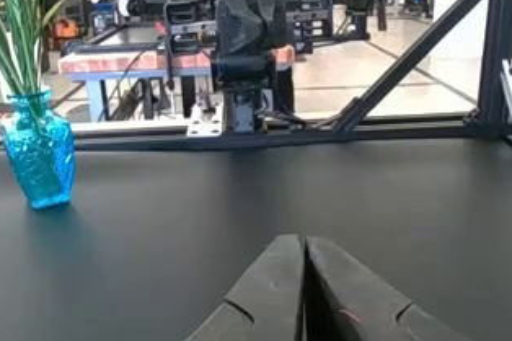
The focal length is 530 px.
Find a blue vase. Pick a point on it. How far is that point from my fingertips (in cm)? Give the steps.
Where the fingertips would meet: pixel (306, 263), depth ≈ 11.0 cm
Blue vase: pixel (35, 132), depth ≈ 56.6 cm
Forward = object depth − fingertip depth = 56.6 − 11.0 = 45.6 cm
Right of the fingertips ≈ -24.9 cm
Down from the fingertips ≈ -6.0 cm
Distance = √(forward² + right² + down²) = √(45.6² + (-24.9)² + (-6.0)²) = 52.3 cm
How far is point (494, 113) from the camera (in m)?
0.755
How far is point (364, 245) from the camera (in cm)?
48.1
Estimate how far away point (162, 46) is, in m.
1.854
